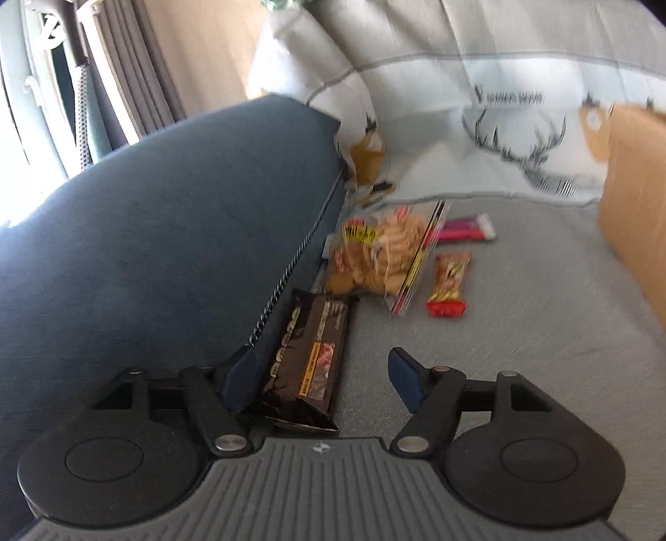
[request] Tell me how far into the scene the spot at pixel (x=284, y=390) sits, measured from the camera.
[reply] 16.9 centimeters
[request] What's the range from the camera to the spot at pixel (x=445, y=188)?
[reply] 33.1 centimeters
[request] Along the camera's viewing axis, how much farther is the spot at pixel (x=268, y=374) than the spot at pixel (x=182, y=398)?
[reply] 9.5 centimeters
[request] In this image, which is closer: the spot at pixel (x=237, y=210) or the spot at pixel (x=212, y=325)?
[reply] The spot at pixel (x=212, y=325)
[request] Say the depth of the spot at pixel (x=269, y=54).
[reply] 36.5 centimeters
